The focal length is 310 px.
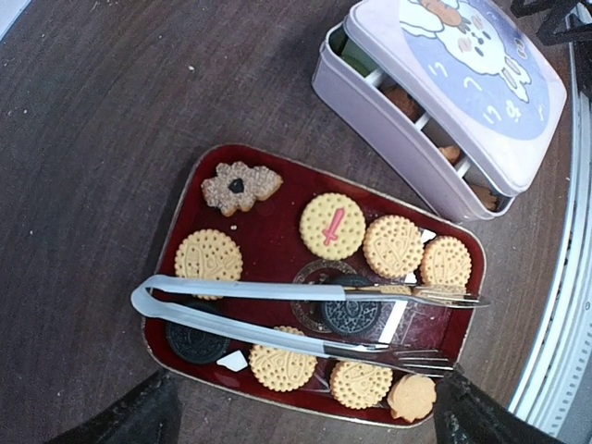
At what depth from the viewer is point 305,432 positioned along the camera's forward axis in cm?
21.6

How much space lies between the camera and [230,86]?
0.23 m

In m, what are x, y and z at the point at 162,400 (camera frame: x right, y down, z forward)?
(-0.045, 0.054, 0.082)

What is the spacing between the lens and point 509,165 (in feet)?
0.59

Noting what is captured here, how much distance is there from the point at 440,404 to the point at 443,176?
0.511 feet

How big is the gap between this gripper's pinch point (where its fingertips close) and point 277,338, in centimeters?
9.5

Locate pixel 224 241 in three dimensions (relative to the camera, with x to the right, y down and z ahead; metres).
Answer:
(-0.054, 0.007, 0.208)

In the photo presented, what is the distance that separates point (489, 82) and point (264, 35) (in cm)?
19.4

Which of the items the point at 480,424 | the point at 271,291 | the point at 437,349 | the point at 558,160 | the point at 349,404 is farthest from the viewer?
the point at 558,160

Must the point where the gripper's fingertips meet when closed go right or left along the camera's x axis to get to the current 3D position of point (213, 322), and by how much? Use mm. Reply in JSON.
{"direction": "left", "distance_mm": 56}

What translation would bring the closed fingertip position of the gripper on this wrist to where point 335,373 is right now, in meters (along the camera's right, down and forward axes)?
(0.022, 0.050, 0.117)

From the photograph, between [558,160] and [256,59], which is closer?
[256,59]

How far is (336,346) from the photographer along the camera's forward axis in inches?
7.84

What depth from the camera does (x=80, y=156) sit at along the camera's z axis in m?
0.21

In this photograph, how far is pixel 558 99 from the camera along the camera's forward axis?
0.677ft

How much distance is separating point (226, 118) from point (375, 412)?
0.845ft

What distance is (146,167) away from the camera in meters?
0.22

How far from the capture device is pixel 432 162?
0.646ft

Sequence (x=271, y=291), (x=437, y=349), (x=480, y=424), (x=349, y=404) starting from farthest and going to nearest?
(x=437, y=349) > (x=349, y=404) > (x=271, y=291) > (x=480, y=424)

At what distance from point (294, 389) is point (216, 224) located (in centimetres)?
13.5

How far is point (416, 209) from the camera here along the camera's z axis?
221 millimetres

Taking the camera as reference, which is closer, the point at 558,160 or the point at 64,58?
the point at 64,58

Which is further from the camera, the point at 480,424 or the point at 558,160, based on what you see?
the point at 558,160

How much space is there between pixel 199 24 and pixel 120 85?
0.09 m

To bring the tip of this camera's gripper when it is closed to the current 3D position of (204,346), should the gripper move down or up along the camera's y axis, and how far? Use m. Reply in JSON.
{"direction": "down", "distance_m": 0.026}

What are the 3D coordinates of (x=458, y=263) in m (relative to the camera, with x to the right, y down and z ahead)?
(0.124, 0.025, 0.230)

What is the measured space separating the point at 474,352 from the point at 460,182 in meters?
0.16
